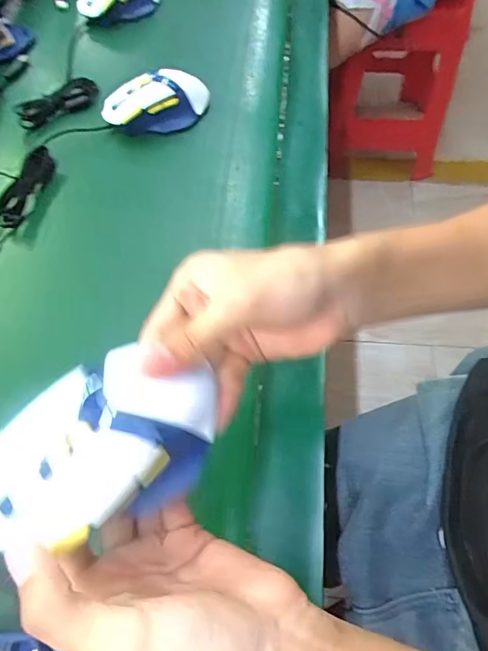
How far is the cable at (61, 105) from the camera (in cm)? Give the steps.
Edge pixels: (20, 122), (97, 85)
Real span: about 10.2 cm
Span in the image = sqrt((97 - 20)^2 + (122 - 85)^2) = 85 px
Focal length: about 440 px
Depth = focal length * real span / span in the image = 440 * 10.2 / 85 = 52.8 cm
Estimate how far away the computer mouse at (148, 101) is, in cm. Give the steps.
Edge pixels: (103, 102), (210, 100)
Real span: about 12.0 cm
Span in the image = sqrt((210 - 103)^2 + (102 - 100)^2) = 107 px
Depth = focal length * real span / span in the image = 440 * 12.0 / 107 = 49.3 cm
